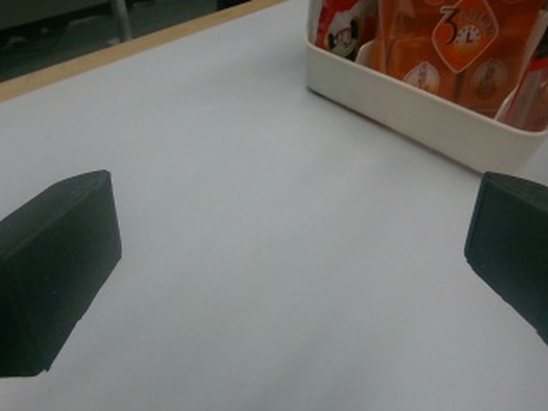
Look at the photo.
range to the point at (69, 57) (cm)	175.3
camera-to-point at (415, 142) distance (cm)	33.6
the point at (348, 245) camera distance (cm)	24.9
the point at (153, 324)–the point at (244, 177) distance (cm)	13.1
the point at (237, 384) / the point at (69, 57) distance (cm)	201.1
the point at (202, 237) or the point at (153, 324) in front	point at (153, 324)
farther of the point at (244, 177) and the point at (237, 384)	point at (244, 177)
